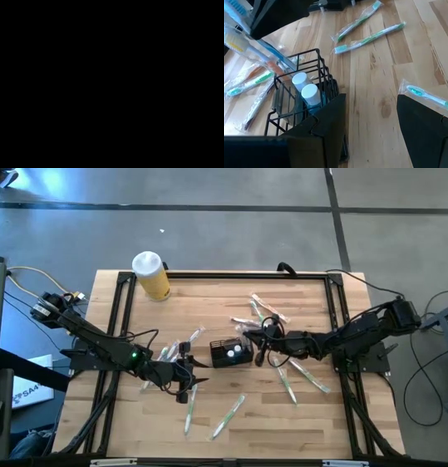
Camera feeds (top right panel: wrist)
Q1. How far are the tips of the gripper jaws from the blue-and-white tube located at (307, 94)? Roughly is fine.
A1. 0.13 m

